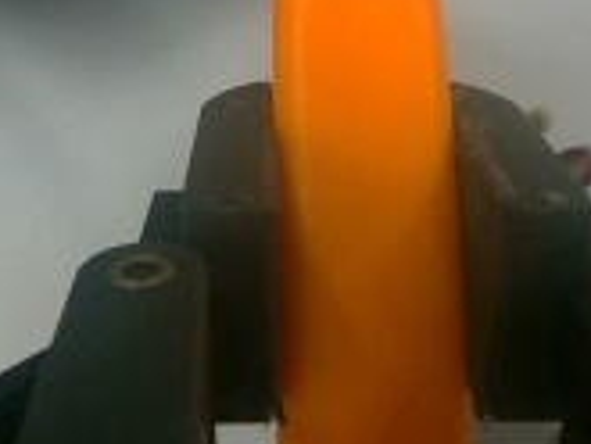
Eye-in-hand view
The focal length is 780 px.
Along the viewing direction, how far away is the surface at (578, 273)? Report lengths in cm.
7.3 centimetres

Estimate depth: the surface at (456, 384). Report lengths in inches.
3.1 inches

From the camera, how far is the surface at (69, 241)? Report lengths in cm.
18.1 centimetres

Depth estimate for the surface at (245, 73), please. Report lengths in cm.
17.3 centimetres

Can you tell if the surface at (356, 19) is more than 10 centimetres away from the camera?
nope

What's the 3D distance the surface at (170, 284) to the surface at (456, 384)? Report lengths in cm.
3.1 centimetres

